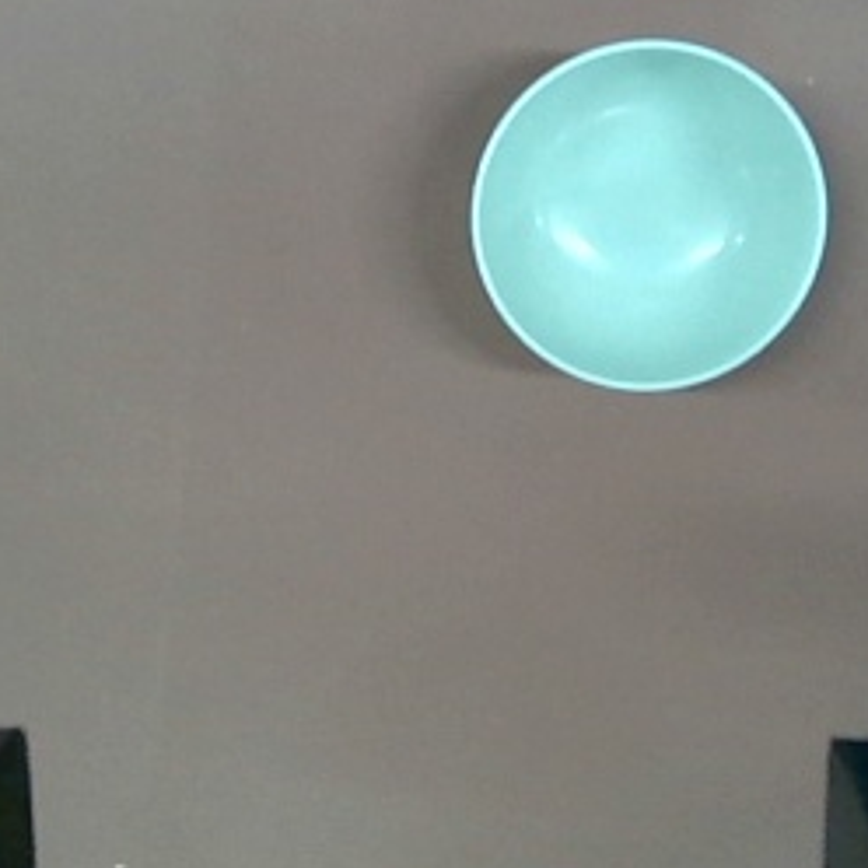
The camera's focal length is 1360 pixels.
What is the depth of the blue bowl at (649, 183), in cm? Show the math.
Actual span ≈ 13.5 cm
Opposite edges: (523, 341), (773, 91)
Span in pixels = √((773 − 523)² + (341 − 91)²) = 354 px
Distance = focal length × actual span / span in pixels = 1360 × 13.5 / 354 = 51.9 cm
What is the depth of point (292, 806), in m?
0.62
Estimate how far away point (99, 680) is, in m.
0.61
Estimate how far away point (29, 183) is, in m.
0.56
